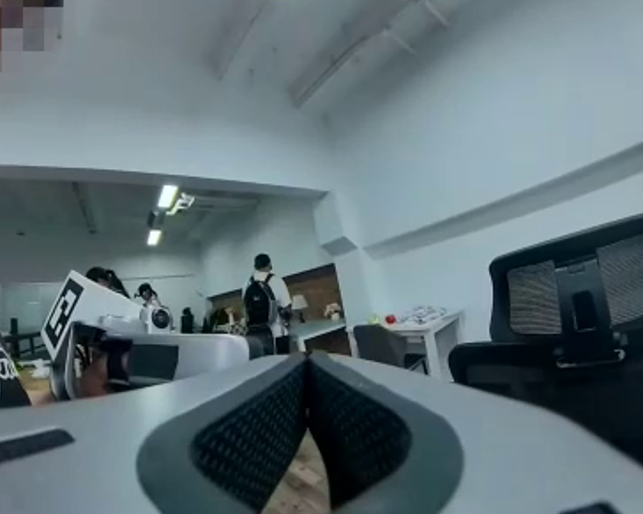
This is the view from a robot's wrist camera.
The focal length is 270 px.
Along the optical axis, what's the offset from the surface at <143, 89> to the surface at <288, 154>? No need to be exact. Say it as you would aloud. Answer: eighty-two centimetres
I want to know how far the surface at <359, 209> is from the camera. No need to be exact. Say it as you would aloud. Answer: two hundred sixty-six centimetres
Tell which is farther away: the surface at <371, 345> or the surface at <320, 211>. Answer: the surface at <320, 211>
Please tell me the depth of the surface at <511, 122> as seen from the camera. No need to be exact. Say it as you would aloud. Answer: one hundred fifty-two centimetres
